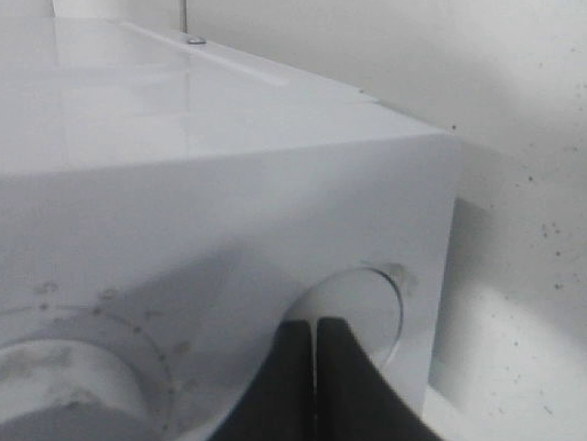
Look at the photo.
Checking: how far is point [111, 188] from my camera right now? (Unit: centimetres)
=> 9.1
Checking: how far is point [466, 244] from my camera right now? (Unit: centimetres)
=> 14.9
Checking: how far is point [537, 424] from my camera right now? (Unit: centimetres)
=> 13.4
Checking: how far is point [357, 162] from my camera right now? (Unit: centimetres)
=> 11.2
